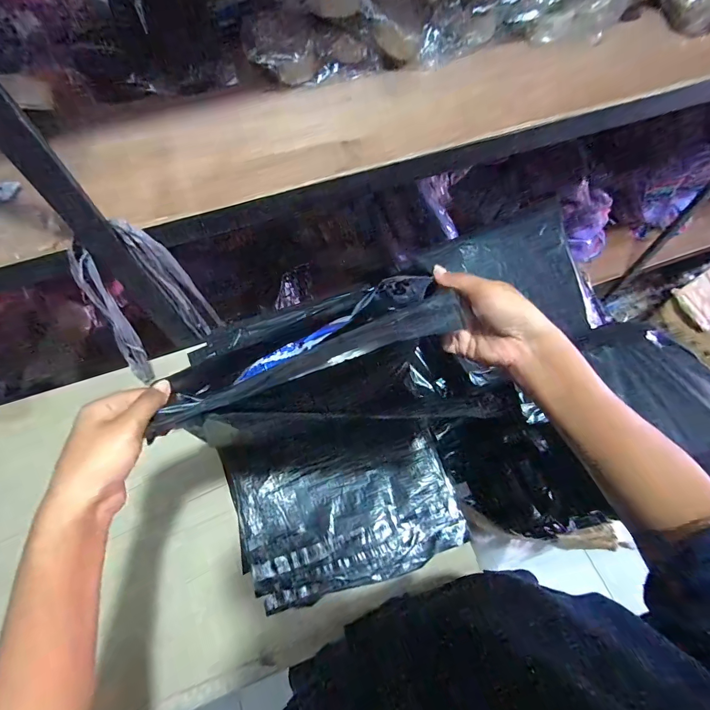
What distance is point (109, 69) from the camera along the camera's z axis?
56.2 cm

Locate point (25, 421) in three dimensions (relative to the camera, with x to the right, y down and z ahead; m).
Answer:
(-0.529, 0.106, 0.599)

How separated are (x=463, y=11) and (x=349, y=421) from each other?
25.70 inches

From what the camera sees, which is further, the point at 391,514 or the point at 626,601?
the point at 626,601

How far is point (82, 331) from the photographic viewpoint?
989mm

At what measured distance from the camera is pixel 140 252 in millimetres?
472

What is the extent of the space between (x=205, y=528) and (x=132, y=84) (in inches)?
26.23

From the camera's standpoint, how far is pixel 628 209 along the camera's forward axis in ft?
3.560

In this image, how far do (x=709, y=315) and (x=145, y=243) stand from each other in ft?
5.435

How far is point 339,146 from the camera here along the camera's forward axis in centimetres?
51.7

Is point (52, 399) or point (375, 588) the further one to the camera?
point (52, 399)

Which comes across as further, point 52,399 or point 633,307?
point 633,307

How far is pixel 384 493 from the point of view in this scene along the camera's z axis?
550 millimetres

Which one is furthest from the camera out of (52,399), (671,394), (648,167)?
(648,167)

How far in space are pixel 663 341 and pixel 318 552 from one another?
0.613 meters

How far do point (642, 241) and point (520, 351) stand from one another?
1120 millimetres

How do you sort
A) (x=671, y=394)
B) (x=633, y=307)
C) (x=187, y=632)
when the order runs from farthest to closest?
(x=633, y=307)
(x=671, y=394)
(x=187, y=632)

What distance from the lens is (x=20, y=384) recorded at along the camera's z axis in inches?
35.46

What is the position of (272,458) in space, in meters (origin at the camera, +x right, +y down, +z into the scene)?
(-0.126, 0.158, 0.570)

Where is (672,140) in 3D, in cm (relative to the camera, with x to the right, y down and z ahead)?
(81.5, -55.2, 95.8)

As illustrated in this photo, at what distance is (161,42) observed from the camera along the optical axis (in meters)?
0.559

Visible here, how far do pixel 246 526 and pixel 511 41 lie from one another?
34.06 inches

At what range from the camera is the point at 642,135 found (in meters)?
0.967
